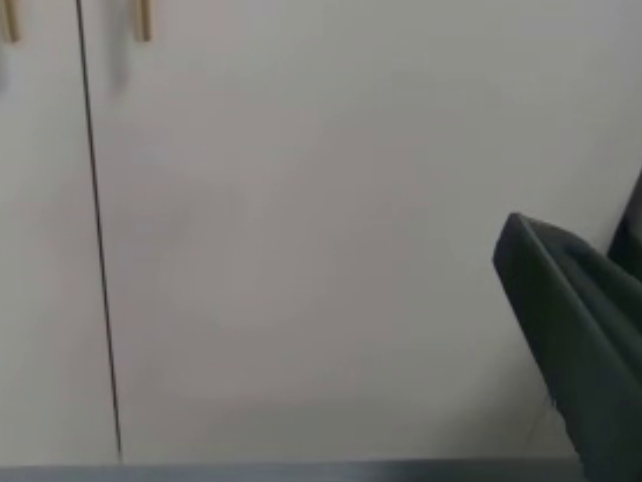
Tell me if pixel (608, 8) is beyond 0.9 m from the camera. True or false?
False.
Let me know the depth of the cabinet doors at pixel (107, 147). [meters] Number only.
0.50
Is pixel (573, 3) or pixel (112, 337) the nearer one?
pixel (573, 3)
